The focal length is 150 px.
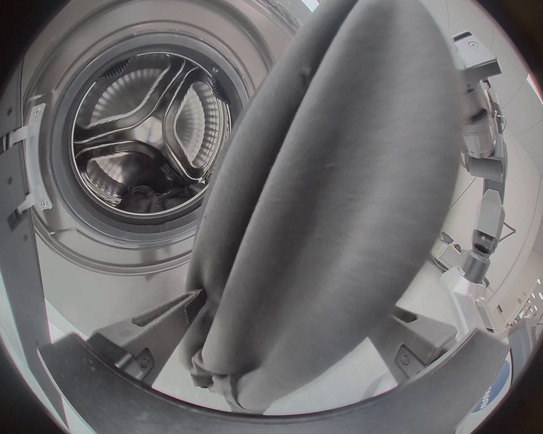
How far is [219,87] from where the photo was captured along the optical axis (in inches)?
7.59

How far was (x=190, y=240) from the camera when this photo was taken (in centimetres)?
26.8

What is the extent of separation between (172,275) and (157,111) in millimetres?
430

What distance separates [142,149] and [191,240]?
33.5 centimetres

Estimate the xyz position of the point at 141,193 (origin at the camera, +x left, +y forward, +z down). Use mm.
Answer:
(335, 300, -60)

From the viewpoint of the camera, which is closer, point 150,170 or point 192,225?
point 192,225

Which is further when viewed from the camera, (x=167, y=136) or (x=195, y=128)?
(x=195, y=128)

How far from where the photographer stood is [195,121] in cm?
39.6

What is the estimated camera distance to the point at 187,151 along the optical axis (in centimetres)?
43.1

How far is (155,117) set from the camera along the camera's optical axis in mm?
291

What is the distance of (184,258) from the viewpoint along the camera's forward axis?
0.903 feet

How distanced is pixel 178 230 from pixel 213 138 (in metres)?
0.389

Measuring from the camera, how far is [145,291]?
22.9 centimetres

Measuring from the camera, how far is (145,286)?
225 mm

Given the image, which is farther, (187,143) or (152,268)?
(187,143)

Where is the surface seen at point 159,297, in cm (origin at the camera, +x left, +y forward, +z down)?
(26.0, 26.6, 18.7)

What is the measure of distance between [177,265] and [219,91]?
1.140 ft

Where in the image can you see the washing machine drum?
[136, 107]
